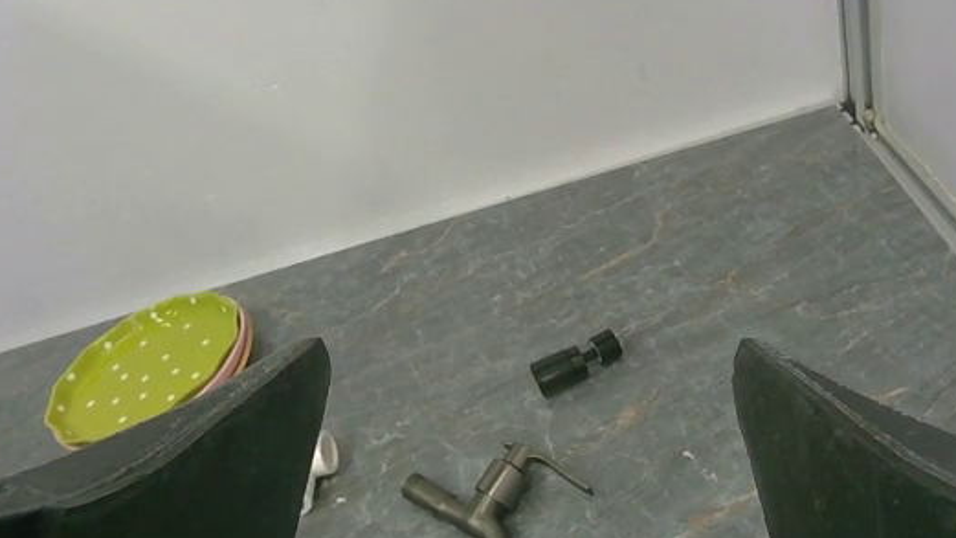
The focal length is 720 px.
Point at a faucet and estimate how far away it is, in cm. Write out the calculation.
Position in the image: (501, 483)
Opposite edges: (464, 532), (529, 447)
Span in pixels = √((529 − 464)² + (532 − 447)²) = 107 px
Actual span ≈ 7.0 cm
Depth = focal length × actual span / span in pixels = 720 × 7.0 / 107 = 47.1 cm
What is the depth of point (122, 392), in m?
0.69
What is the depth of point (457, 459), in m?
0.54
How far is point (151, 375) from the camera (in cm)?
70.1
